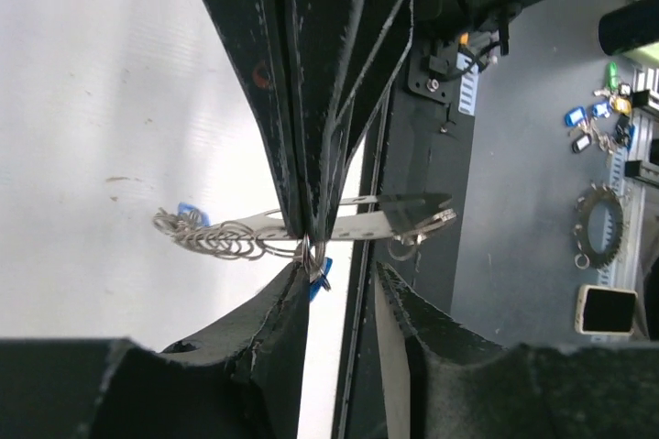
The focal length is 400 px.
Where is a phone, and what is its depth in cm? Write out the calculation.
Pixel: (607, 303)
Endpoints: (602, 333), (609, 288)
Apparent size = sqrt((609 - 602)^2 + (333 - 288)^2) = 46 px
True size: about 7.7 cm
Depth = focal length * true size / apparent size = 400 * 7.7 / 46 = 67.0 cm
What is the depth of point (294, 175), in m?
0.113
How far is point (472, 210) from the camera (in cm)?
52.2
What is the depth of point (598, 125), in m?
0.652
